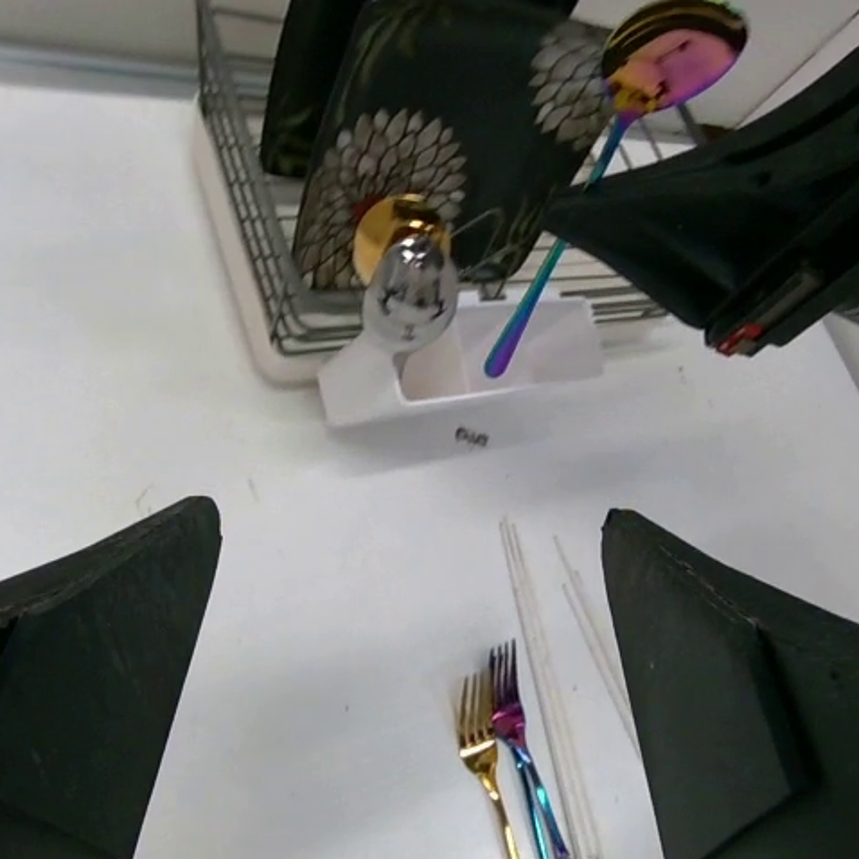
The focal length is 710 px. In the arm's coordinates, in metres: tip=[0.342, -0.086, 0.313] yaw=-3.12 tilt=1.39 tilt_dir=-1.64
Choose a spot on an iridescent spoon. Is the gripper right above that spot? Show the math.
Iridescent spoon: at (676, 45)
Where the gripper would land: (185, 691)
Offset right in the image ≈ 0.067 m
Offset up in the image ≈ 0.151 m
Image right, in the arm's axes = (cos(yaw), sin(yaw)) = (cos(-3.12), sin(-3.12)) = (-1.000, -0.022)
Image up, in the arm's axes = (-sin(yaw), cos(yaw)) = (0.022, -1.000)
Move = offset right × image right + offset up × image up = 0.067 × (-1.000, -0.022) + 0.151 × (0.022, -1.000) = (-0.064, -0.152) m
Goal = tip + move = (0.342, -0.086) + (-0.064, -0.152) = (0.278, -0.238) m
Length of the move = √((-0.064)² + (-0.152)²) = 0.165 m
Lined up (within 0.02 m)? 0.165 ≥ 0.02, so no
